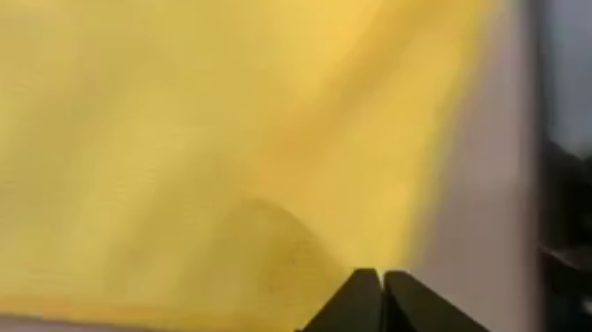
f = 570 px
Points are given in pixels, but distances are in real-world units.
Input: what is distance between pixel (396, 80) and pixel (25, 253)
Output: about 13.8 cm
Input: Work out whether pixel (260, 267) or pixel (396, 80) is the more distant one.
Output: pixel (396, 80)
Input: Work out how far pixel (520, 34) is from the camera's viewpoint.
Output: about 27.0 cm
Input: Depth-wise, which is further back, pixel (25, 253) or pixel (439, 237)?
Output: pixel (439, 237)
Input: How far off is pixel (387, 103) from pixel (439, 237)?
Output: about 5.2 cm
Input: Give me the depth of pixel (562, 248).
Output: about 22.4 cm
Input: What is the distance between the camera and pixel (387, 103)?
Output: about 20.8 cm
